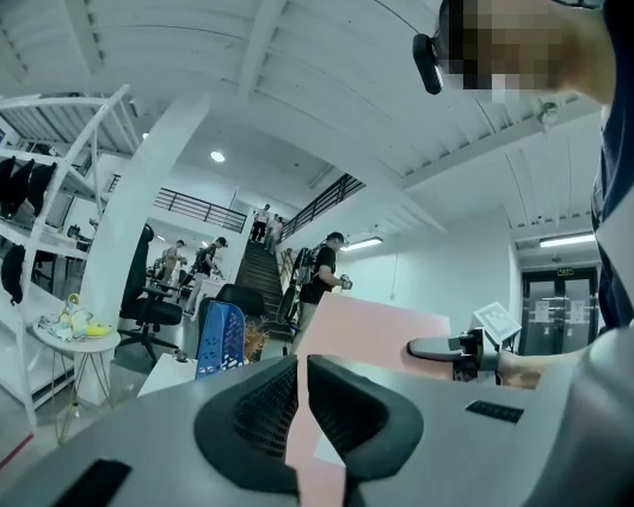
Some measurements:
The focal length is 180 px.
- What's the z-distance of the spot at x=188, y=129 from the camera in meters? Digits only.
= 1.14
- What distance separates the spot at x=173, y=309 from the camera in meters? Digits only.
= 1.27
- Along the viewing direction, how far away is the spot at x=250, y=204 in meters? Digits only.
= 7.08
- Depth comparison between the folder seen at x=375, y=329 and the spot at x=204, y=178: which is farther?
= spot at x=204, y=178
- Need to know if the spot at x=436, y=166 is further from the camera than the spot at x=389, y=291.
= No
- Report the depth value at the spot at x=406, y=208. I need it in meters. Digits only.
= 2.67
